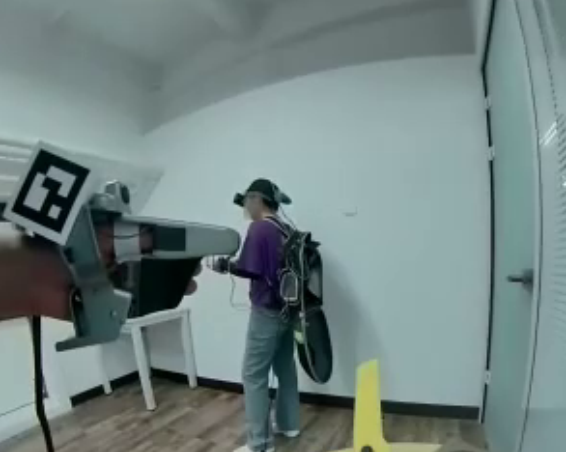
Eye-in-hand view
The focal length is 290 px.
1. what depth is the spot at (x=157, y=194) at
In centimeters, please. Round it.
305
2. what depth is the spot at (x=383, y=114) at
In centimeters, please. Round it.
194
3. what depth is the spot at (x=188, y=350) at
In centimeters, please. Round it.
254
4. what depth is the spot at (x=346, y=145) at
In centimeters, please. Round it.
205
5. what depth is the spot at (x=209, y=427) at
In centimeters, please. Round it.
173
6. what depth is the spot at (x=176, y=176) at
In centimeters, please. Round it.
292
